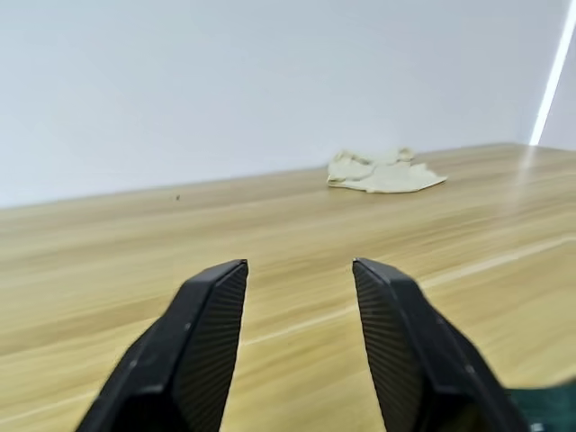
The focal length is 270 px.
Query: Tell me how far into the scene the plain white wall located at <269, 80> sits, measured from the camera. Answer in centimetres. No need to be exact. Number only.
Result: 52
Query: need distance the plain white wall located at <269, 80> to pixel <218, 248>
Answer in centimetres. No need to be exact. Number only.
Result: 36
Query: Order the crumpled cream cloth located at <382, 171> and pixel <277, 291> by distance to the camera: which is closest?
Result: pixel <277, 291>
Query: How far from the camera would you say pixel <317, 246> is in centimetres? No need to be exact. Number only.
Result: 33
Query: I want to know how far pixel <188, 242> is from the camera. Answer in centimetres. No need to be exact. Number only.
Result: 35
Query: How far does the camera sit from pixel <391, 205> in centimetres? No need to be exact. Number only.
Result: 44
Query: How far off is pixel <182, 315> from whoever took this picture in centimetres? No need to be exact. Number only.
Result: 6
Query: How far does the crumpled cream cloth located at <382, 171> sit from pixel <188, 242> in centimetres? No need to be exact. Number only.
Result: 45
